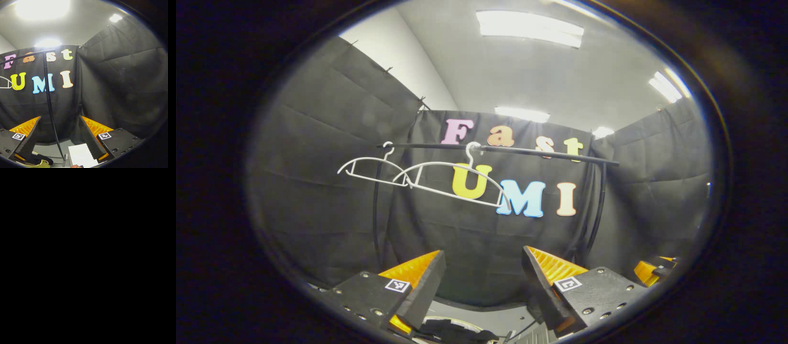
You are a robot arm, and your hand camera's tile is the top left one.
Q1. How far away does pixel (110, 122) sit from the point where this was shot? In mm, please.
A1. The depth of pixel (110, 122) is 700 millimetres.

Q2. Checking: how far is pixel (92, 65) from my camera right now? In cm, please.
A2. Relative to the camera, pixel (92, 65) sits at a depth of 99.4 centimetres.

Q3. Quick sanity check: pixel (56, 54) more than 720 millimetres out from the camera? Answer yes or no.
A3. Yes

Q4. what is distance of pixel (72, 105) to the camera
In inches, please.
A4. The estimated depth of pixel (72, 105) from the camera is 43.5 inches.

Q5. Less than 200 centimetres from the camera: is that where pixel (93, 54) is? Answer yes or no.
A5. Yes

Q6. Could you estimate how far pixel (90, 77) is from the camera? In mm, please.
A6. The distance from the camera to pixel (90, 77) is 1040 millimetres.

